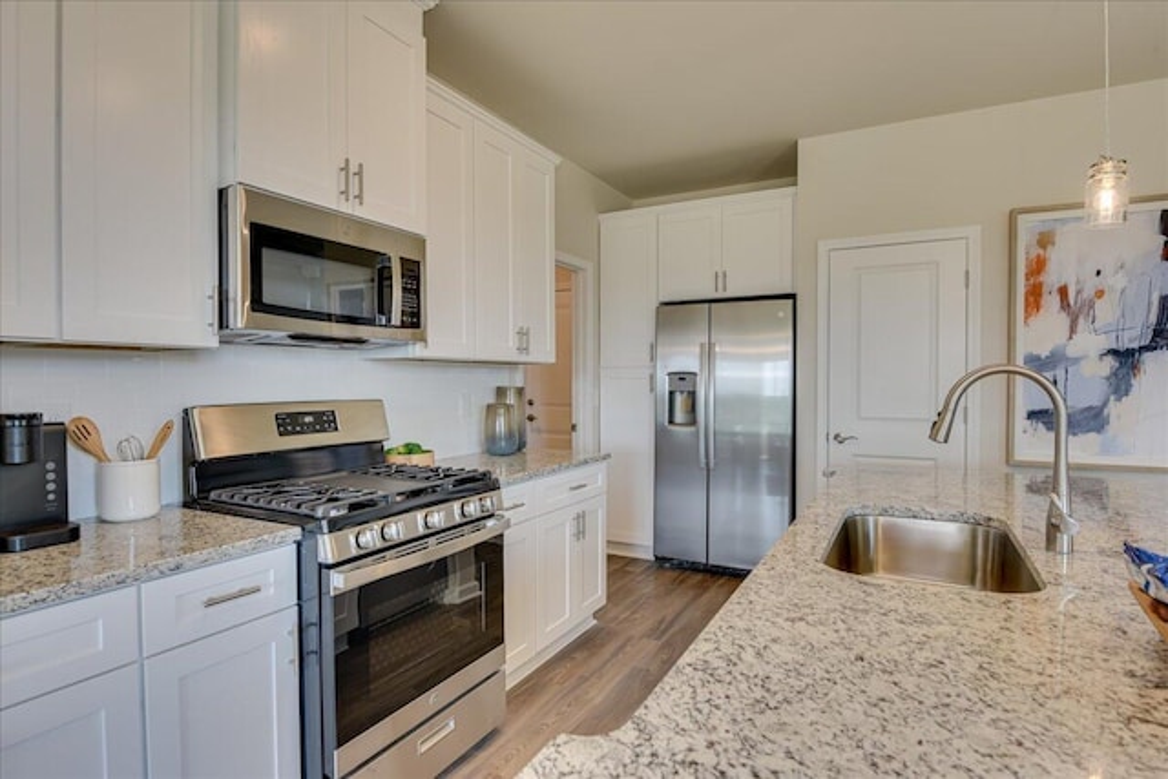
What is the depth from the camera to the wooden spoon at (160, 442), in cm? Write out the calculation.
Edge pixels: (171, 419), (149, 459)
Real span across the line of sight ~ 12.7 cm
Span in pixels = sqrt((171 - 149)**2 + (459 - 419)**2) = 46 px
Focal length ~ 620 px
Depth = focal length * real span / span in pixels = 620 * 12.7 / 46 = 171.2 cm
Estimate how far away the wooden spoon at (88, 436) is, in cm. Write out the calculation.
Edge pixels: (77, 416), (98, 462)
Real span across the line of sight ~ 12.8 cm
Span in pixels = sqrt((98 - 77)**2 + (462 - 416)**2) = 51 px
Depth = focal length * real span / span in pixels = 620 * 12.8 / 51 = 155.6 cm
